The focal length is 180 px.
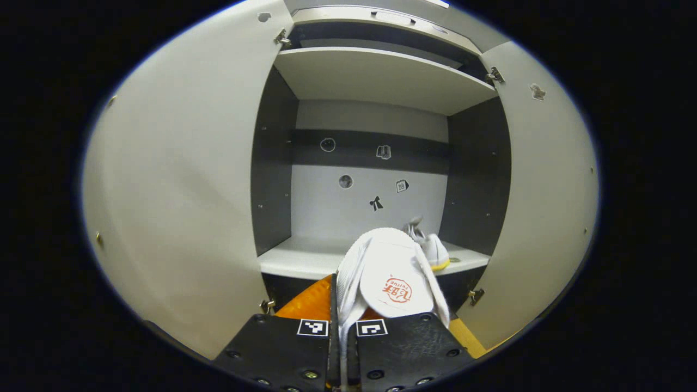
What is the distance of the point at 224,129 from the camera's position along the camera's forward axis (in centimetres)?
13.6

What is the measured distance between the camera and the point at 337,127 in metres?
0.455

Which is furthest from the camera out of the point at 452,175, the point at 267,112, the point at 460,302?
the point at 452,175

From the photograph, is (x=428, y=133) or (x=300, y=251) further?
(x=428, y=133)

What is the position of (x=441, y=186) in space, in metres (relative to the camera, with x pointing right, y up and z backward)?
(0.295, 0.043, -0.489)

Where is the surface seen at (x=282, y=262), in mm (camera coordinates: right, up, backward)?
(-112, -125, -267)

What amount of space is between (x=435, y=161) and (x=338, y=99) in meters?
0.359

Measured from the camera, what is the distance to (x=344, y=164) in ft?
1.565

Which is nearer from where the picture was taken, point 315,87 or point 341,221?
point 315,87

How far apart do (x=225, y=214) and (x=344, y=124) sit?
1.349 ft

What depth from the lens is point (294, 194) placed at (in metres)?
0.494

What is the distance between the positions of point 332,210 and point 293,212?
0.121 metres

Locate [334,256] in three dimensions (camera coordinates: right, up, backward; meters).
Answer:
(-0.025, -0.132, -0.332)

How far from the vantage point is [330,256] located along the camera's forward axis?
1.073 feet

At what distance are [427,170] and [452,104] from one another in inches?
9.53

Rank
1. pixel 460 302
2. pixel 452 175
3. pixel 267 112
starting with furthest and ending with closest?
1. pixel 452 175
2. pixel 460 302
3. pixel 267 112

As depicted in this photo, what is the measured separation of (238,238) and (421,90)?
0.490 meters

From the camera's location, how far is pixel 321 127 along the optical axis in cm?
45.4

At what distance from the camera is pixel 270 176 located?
0.311 meters

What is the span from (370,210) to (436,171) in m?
0.251

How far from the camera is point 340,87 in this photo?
1.162ft

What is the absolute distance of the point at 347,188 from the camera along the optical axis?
0.491 meters
